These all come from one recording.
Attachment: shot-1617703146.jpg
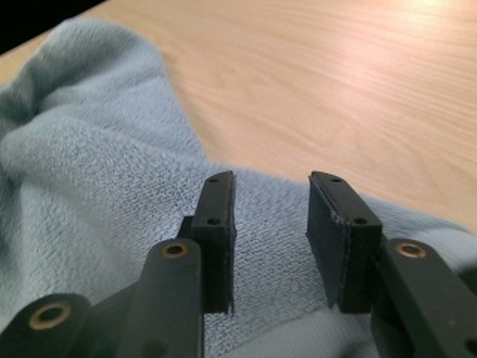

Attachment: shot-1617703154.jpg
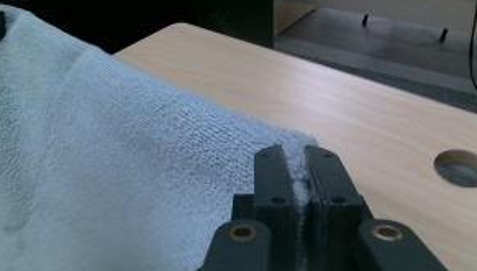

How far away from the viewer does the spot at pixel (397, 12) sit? 1364 mm.
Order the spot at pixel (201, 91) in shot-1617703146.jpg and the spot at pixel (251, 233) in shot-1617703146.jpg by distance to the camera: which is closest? The spot at pixel (251, 233) in shot-1617703146.jpg.
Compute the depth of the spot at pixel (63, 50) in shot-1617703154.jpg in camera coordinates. 263 mm.
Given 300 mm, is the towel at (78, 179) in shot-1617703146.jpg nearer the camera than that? Yes.
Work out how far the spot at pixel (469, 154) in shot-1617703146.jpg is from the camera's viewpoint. 174 mm.
